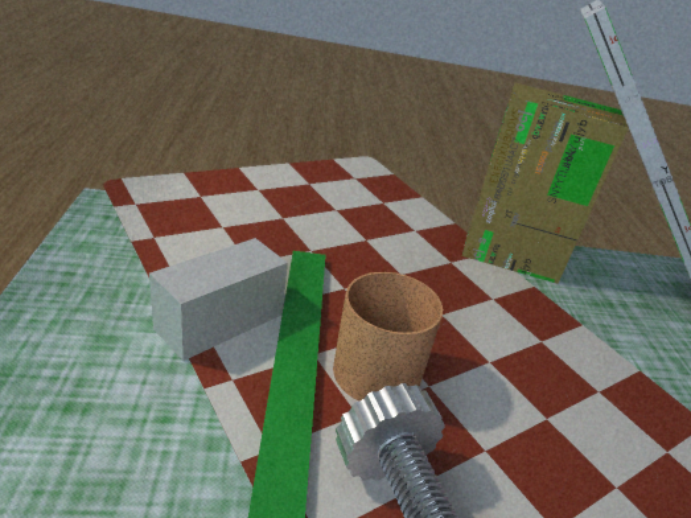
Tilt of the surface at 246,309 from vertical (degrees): 0°
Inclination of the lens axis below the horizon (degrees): 33°
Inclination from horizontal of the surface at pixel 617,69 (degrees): 90°
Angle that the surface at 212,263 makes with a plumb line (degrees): 90°
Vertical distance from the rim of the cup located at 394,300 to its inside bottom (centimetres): 4.3 cm
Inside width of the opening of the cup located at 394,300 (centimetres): 4.9 cm
